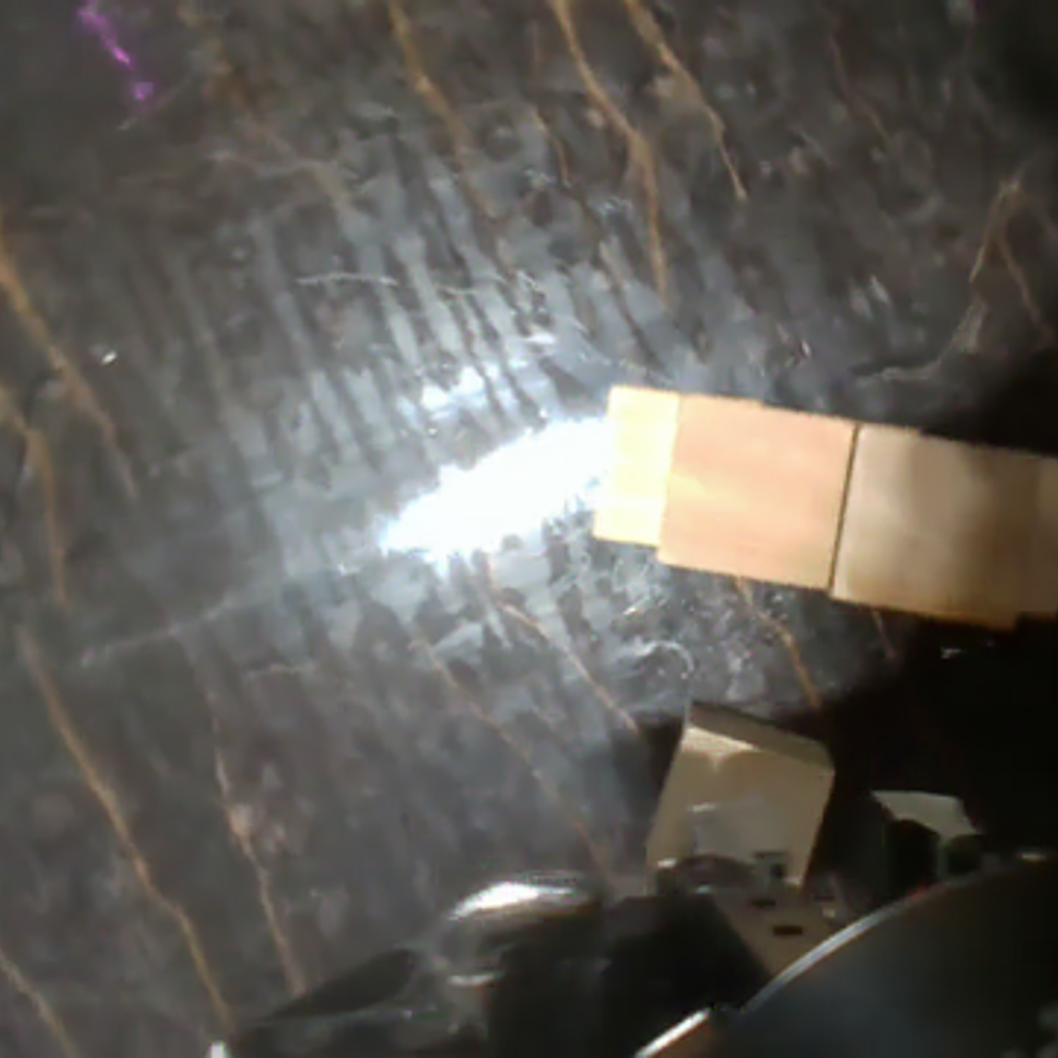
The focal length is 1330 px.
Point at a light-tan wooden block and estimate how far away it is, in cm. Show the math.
Location: (762, 456)
Edge pixels: (672, 477), (843, 505)
Size in the image = √((843 - 672)² + (505 - 477)²) = 173 px
Real size ≈ 2.9 cm
Depth = focal length · real size / size in the image = 1330 · 2.9 / 173 = 22.3 cm
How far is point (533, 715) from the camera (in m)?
0.288
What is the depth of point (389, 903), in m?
0.292
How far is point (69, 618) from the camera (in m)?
0.296
